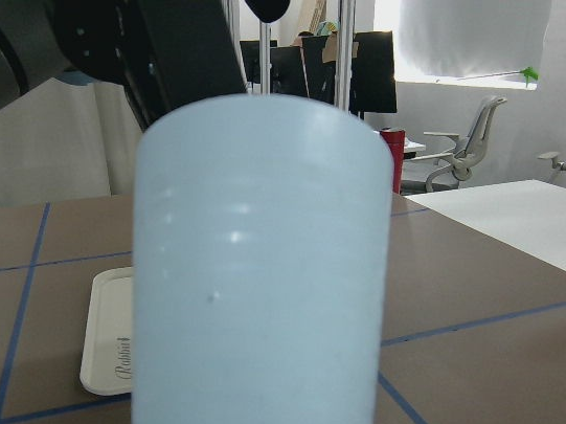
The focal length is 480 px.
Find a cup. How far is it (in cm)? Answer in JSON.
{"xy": [263, 203], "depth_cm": 12.5}
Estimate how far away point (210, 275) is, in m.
0.123
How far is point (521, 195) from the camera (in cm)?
142.6
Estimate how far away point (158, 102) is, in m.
0.213
